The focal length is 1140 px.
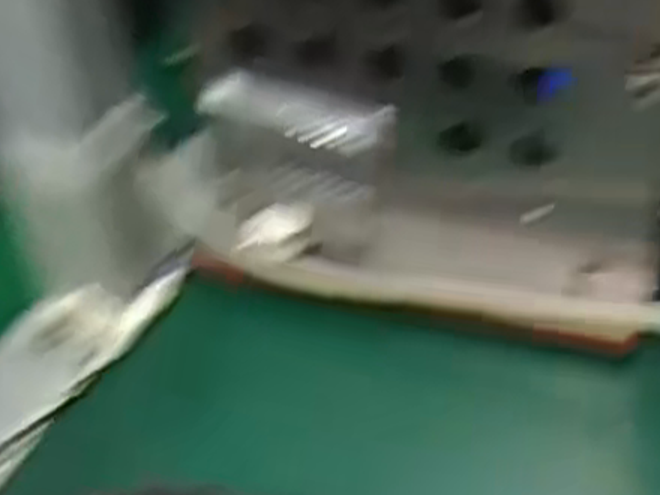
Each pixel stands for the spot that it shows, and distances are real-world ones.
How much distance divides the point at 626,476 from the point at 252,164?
7.77 inches

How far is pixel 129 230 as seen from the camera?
1.587 ft

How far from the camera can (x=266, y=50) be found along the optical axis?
1.515 feet

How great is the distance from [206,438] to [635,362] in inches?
6.58

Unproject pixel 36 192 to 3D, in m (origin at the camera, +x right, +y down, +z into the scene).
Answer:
(-0.116, -0.022, 0.464)

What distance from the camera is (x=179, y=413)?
44.2cm

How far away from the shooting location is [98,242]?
0.476m

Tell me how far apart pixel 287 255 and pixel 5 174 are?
0.379 ft

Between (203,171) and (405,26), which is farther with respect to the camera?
(203,171)

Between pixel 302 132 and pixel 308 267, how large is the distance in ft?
0.183

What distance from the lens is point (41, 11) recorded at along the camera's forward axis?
41.3 centimetres

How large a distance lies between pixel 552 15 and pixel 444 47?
0.044 m

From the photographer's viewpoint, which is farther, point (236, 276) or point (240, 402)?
point (236, 276)

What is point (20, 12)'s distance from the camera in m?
0.414

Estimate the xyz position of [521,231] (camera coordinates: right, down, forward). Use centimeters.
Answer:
(8.0, -0.7, 47.0)

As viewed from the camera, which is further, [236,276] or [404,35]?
[236,276]

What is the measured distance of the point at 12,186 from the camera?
46.6 cm

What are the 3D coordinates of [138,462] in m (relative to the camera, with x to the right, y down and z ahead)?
(-0.070, 0.079, 0.425)

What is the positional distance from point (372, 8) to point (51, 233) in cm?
16.0

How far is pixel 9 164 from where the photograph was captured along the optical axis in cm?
45.8

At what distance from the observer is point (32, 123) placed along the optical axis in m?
0.444
